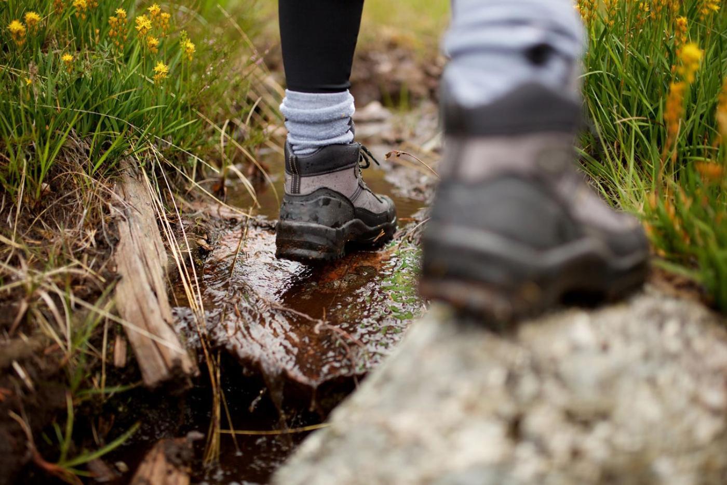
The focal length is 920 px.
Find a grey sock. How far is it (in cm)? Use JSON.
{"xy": [318, 119], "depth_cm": 119.2}
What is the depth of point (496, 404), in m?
0.807
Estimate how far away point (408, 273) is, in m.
1.272
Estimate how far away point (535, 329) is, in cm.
82.4
